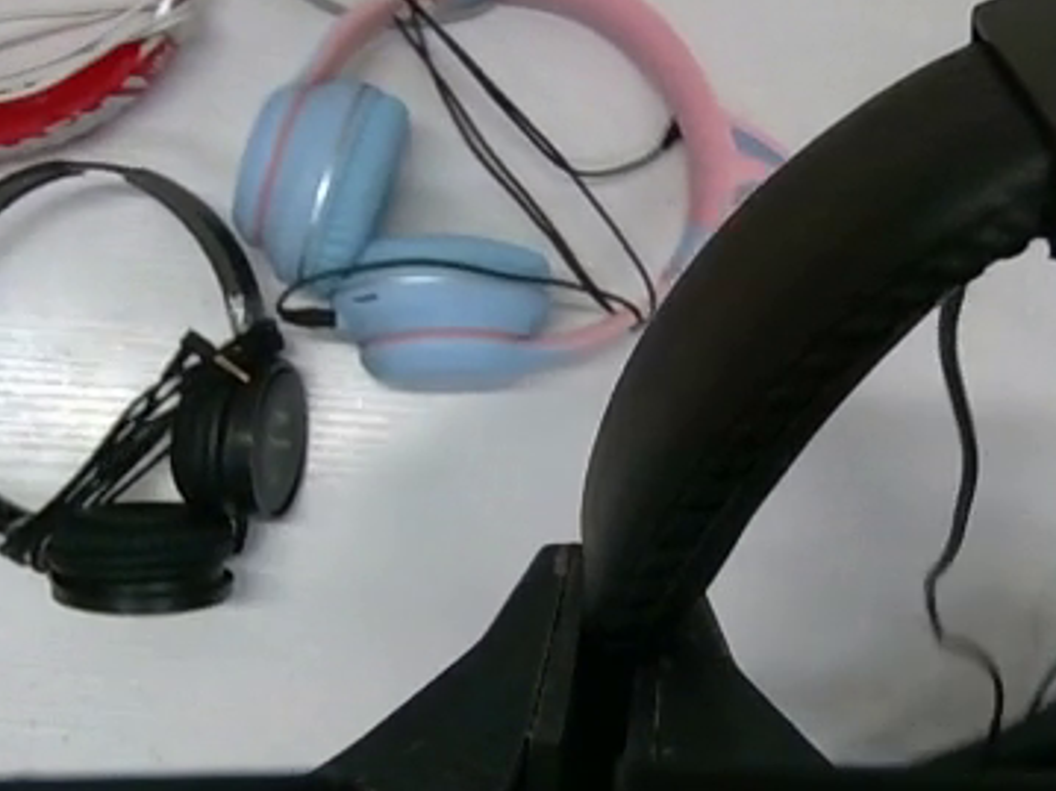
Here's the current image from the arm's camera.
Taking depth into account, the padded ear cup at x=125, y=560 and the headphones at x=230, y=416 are 65 millimetres apart.
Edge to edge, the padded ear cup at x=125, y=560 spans 41 millimetres.
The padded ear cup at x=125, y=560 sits 423 millimetres from the camera.
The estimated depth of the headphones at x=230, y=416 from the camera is 437 millimetres.
